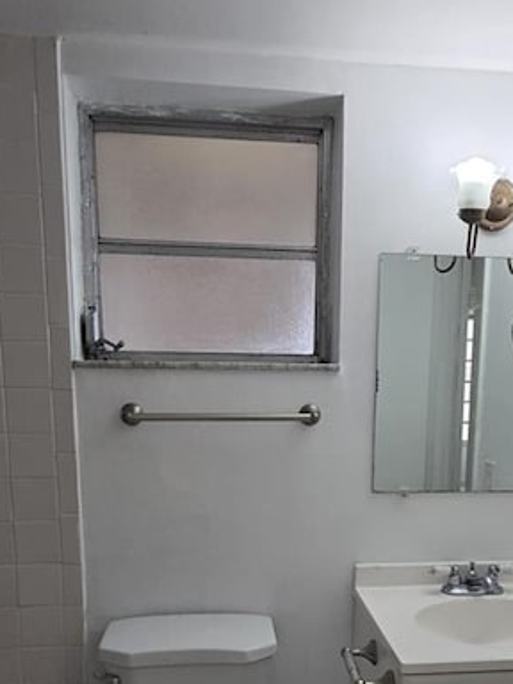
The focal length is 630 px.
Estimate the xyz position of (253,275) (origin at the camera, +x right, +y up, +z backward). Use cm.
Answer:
(0, 16, -178)

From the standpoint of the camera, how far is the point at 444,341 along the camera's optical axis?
168cm

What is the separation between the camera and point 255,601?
5.23ft

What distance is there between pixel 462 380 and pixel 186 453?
0.76 meters

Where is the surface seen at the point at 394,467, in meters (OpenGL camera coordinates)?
(0.37, -0.34, -1.64)

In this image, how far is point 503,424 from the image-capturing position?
5.48 feet

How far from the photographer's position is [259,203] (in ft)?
5.96

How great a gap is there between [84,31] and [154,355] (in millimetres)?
724

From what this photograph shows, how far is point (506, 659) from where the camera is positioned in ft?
3.78

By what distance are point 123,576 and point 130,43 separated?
4.17 ft

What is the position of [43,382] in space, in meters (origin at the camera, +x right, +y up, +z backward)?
(-0.51, -0.11, -1.57)

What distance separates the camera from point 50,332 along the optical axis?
1582 mm

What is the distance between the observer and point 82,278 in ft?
5.67

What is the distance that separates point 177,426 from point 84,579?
47 cm

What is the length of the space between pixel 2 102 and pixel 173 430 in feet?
2.70

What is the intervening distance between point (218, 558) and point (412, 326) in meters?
0.80

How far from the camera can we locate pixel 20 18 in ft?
5.20

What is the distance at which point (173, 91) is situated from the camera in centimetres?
172
